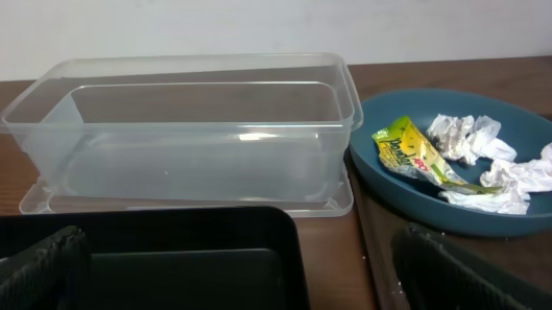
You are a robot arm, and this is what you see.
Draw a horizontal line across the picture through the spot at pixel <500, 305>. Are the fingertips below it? No.
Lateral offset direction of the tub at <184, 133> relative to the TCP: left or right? Left.
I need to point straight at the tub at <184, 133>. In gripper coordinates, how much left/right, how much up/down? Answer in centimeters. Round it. Left: 4 cm and down: 5 cm.
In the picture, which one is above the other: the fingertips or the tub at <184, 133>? The tub at <184, 133>.
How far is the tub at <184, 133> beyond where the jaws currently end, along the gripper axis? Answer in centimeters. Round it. About 17 cm.
